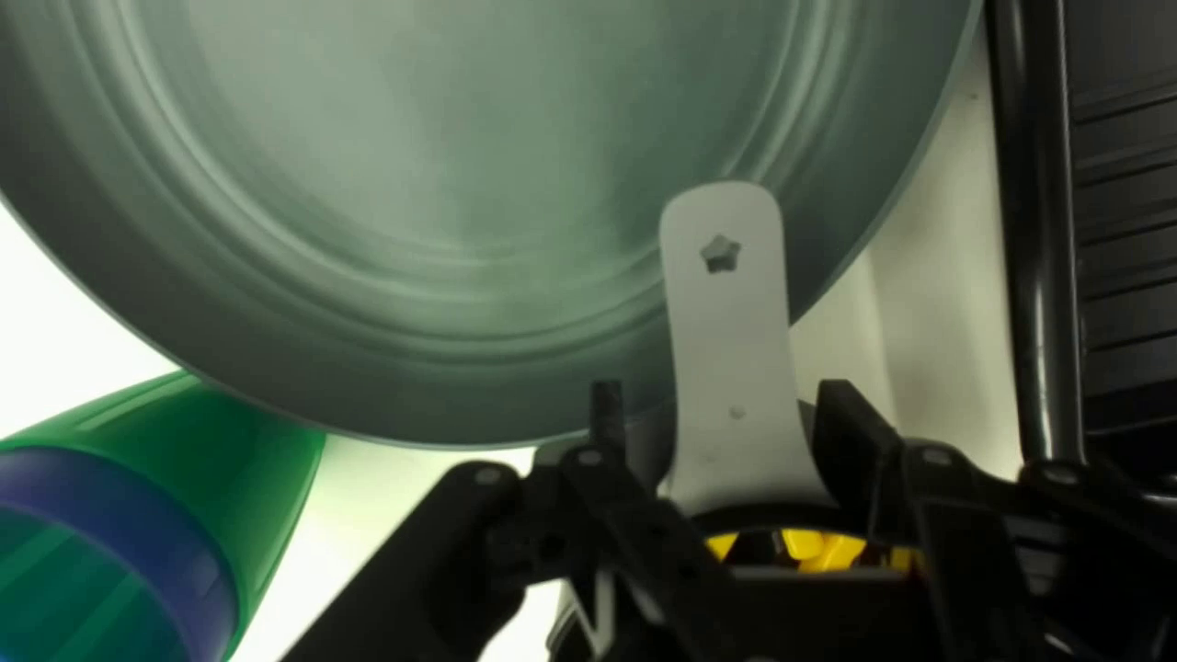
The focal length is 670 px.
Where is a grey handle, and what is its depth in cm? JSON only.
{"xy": [731, 341], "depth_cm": 14.3}
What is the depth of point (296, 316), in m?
0.208
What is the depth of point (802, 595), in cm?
9.2
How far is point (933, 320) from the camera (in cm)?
20.9
